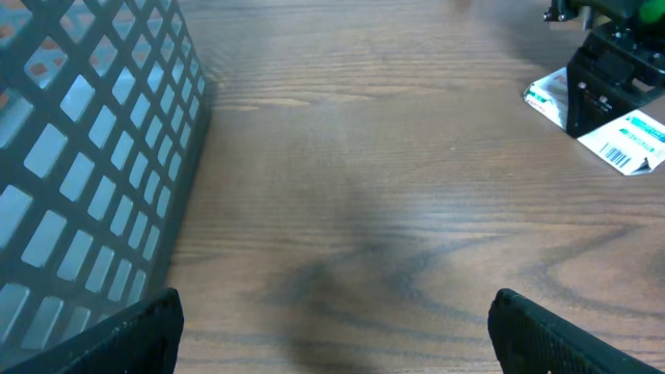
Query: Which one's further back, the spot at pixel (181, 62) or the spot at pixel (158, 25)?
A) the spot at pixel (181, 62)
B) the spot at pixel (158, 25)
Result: A)
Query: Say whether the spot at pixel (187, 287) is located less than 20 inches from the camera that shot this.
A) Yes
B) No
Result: A)
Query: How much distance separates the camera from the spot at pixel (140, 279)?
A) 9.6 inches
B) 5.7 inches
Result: A)
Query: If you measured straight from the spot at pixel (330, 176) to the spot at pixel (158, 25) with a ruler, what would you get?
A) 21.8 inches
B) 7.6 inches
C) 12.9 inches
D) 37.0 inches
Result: B)
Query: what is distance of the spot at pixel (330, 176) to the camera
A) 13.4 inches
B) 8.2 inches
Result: A)
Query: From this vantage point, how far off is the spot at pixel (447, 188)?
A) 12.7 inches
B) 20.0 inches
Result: A)
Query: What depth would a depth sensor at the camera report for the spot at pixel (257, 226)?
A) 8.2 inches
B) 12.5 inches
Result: B)
